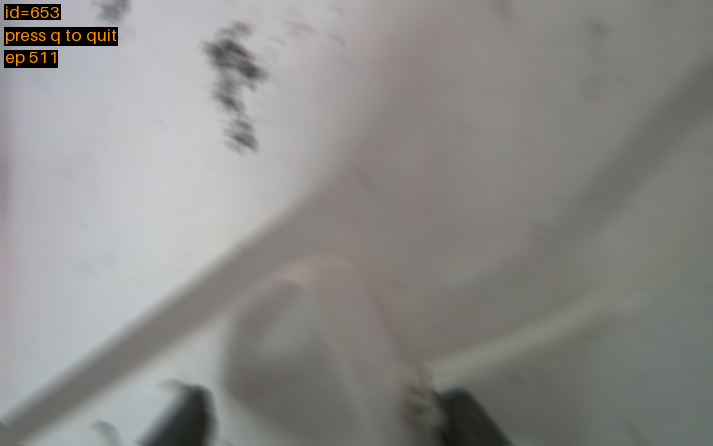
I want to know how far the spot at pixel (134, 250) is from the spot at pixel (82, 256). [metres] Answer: 0.043 m
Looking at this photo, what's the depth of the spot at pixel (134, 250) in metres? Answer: 0.166 m
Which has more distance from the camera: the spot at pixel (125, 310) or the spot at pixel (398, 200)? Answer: The spot at pixel (125, 310)
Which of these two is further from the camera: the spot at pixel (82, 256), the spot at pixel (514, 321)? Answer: The spot at pixel (82, 256)
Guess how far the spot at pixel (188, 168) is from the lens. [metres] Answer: 0.150 m
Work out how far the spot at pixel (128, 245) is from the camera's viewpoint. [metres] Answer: 0.168 m
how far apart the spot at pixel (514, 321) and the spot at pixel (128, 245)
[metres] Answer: 0.161 m
